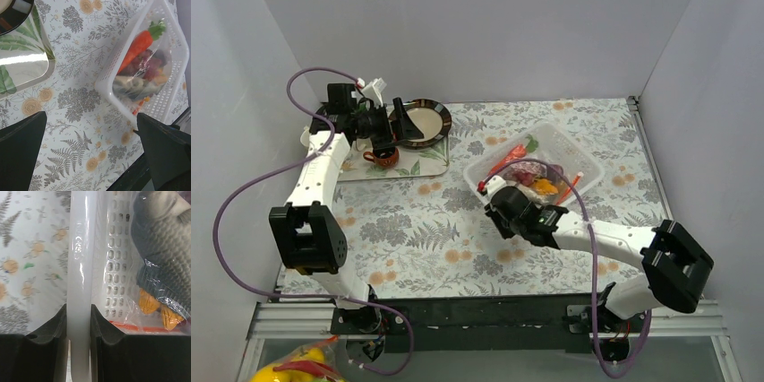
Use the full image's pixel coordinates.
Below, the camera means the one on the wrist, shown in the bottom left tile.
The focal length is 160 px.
How far past the fingertips, in the pointing direction, is the grey fish at (168, 251) (centimeters)? Digits only. 3.4
Relative to my gripper, is the grey fish at (168, 251) on the left or the right? right
Horizontal alignment with the red-orange zip strip at (140, 328) requires moving which way, left or right? right
What forward advance puts the fingertips level with the red-orange zip strip at (140, 328) (centimeters)? Digits only. 1.4
